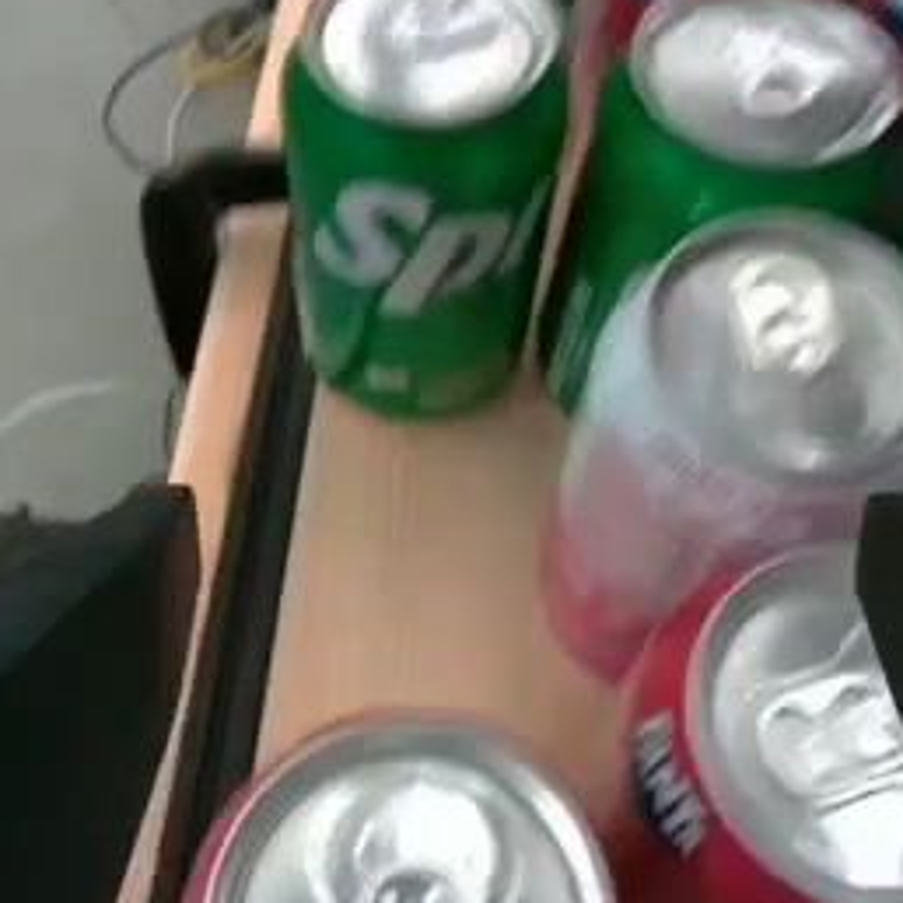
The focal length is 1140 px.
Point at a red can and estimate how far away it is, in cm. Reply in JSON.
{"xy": [782, 796], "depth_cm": 15.7}
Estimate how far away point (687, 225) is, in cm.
23.2
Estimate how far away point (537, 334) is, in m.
0.31
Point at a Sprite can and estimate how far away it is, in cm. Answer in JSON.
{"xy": [757, 85], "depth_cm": 23.0}
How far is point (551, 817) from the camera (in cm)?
15.4
